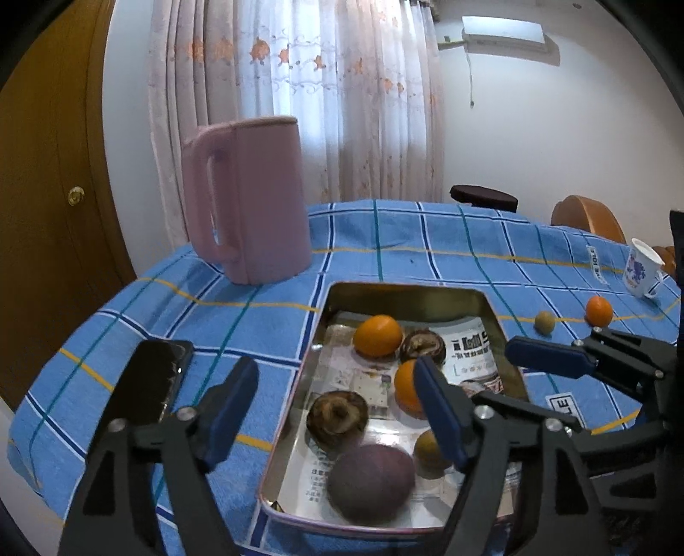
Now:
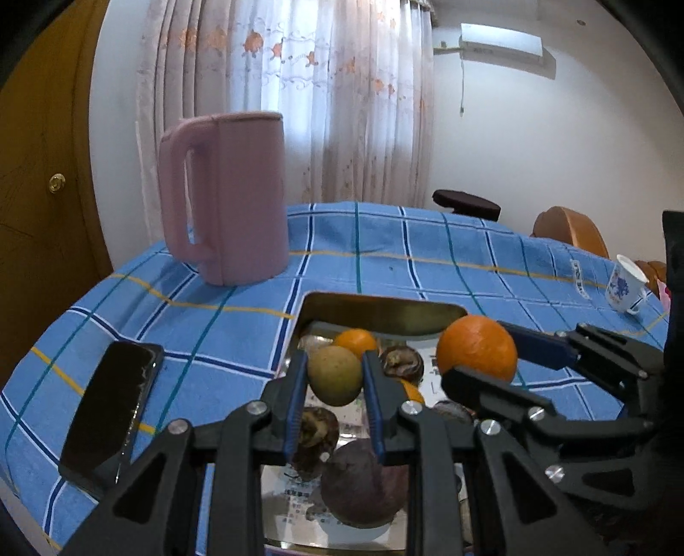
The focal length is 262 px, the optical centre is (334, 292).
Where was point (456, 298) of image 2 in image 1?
[476, 286]
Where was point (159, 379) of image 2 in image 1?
[189, 372]
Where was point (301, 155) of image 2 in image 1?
[317, 156]
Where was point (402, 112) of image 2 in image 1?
[413, 109]
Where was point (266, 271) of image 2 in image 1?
[290, 268]
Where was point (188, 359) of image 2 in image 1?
[217, 353]
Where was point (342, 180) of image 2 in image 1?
[359, 179]
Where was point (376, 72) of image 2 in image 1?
[384, 71]
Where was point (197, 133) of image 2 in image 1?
[216, 140]
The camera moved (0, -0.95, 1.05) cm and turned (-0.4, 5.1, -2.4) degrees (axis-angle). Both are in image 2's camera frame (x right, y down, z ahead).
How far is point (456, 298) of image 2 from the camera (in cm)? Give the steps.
Match in image 1: (476, 286)
Lens distortion: too large to triangulate
Estimated depth: about 31.0 cm
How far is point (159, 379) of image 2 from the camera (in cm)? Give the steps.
Match in image 1: (189, 372)
Lens distortion: too large to triangulate
Estimated depth: about 18.3 cm
